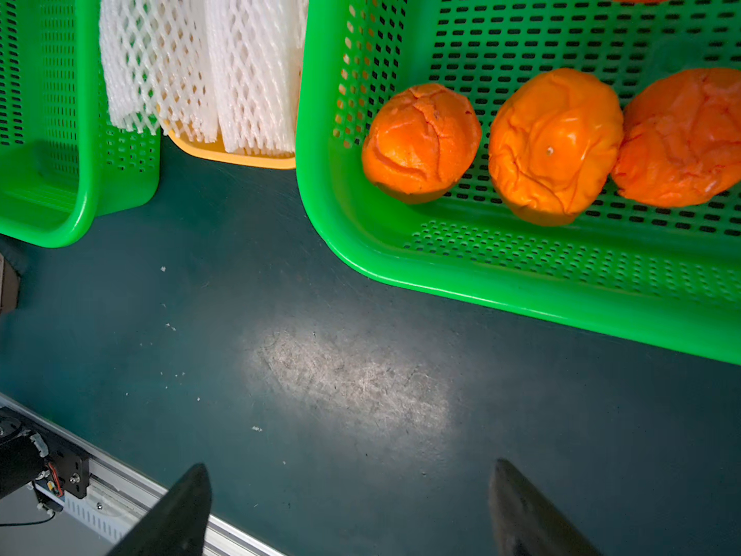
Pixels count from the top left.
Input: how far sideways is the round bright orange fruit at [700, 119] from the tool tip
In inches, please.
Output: 6.5 inches to the right or so.
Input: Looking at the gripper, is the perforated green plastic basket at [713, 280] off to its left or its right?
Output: Right, no doubt.
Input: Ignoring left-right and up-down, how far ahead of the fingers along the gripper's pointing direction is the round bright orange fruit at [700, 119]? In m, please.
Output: Roughly 0.115 meters.
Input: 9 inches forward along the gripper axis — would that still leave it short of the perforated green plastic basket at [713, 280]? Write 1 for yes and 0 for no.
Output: 0
